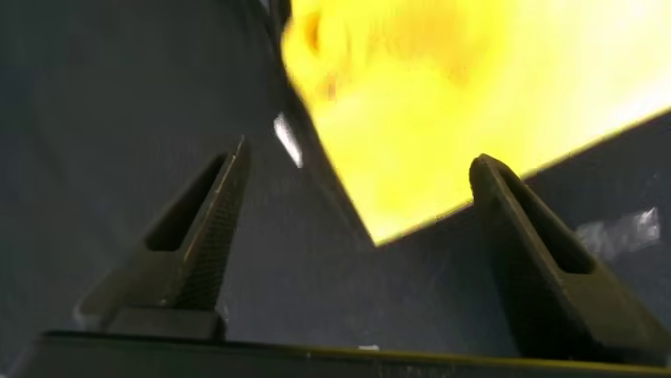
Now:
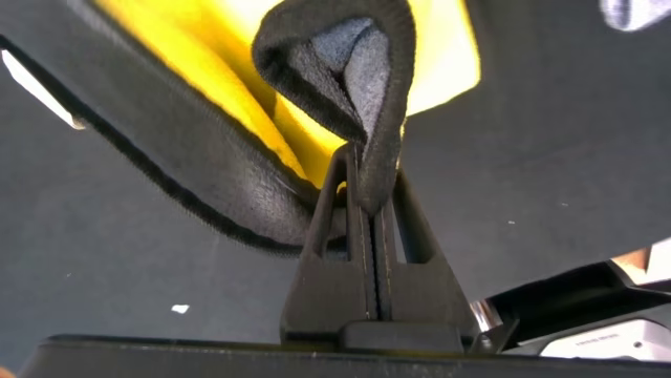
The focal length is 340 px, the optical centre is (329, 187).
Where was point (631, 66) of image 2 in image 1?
out of view
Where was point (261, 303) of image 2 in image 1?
[489, 330]
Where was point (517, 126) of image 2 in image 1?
out of view
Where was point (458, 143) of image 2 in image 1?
out of view
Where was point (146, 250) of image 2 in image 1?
[355, 261]
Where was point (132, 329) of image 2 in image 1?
out of view
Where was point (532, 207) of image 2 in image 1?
out of view
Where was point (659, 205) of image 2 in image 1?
out of view
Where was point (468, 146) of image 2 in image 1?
out of view
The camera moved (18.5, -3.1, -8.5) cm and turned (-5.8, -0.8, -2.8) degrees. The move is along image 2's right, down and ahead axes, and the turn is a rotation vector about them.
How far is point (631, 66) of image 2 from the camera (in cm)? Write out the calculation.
Match in image 1: out of view, so can't triangulate
Depth ≈ 23.0 cm
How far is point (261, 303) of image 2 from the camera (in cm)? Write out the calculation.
Match in image 1: (489, 330)
Lens distortion: small
With the camera's turn undone = (489, 330) rotated by (5.8, 0.8, 2.8) degrees = (483, 299)
Disparity in x = 483 − 261 = 222 px
Pixels from centre = 483 − 329 = 154 px
Depth = (focal length × move right − pixels from centre × move ahead) / disparity = (340 × 18.5 − 154 × (-8.5)) / 222 = (6290 − (-1309)) / 222 = 7599 / 222 = 34.2 cm
